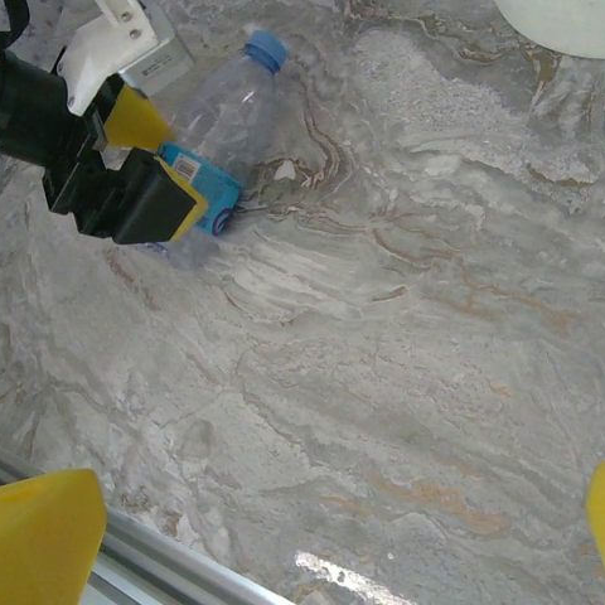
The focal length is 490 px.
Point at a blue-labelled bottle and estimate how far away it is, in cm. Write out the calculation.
Position in the image: (226, 125)
Edge pixels: (174, 121), (253, 167)
Size in the image = sqrt((253 - 174)^2 + (167 - 121)^2) = 91 px
Actual size: about 7.2 cm
Distance = focal length * actual size / size in the image = 490 * 7.2 / 91 = 38.8 cm
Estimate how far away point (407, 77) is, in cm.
35.7
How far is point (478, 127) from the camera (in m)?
0.316
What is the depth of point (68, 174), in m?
0.293
